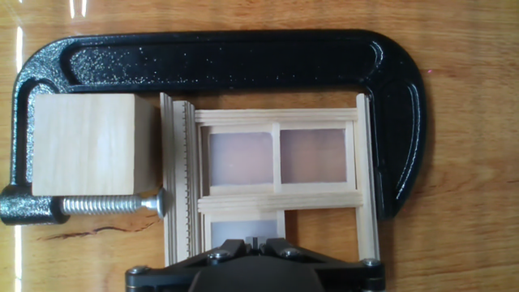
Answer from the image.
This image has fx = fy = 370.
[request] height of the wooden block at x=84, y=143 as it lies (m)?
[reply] approx. 0.06 meters
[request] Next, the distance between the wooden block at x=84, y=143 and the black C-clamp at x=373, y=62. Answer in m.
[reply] approx. 0.20 meters
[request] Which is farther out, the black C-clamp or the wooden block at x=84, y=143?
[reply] the black C-clamp
